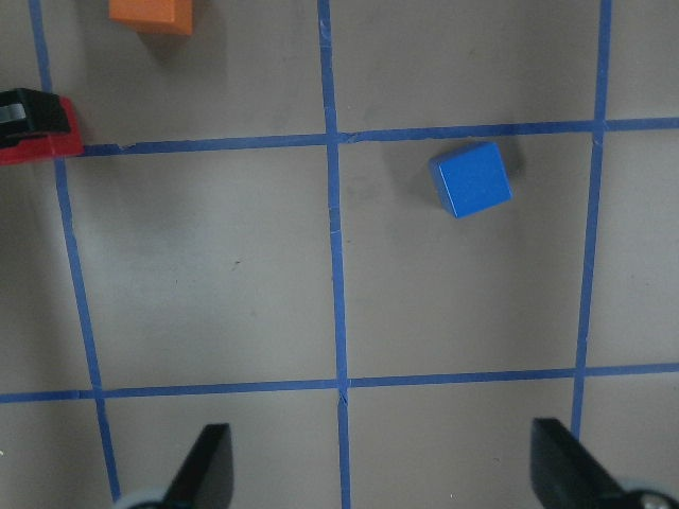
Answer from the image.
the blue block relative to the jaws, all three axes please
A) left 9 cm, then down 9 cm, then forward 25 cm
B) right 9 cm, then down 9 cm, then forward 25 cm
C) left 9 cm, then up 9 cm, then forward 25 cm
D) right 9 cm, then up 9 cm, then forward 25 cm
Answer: D)
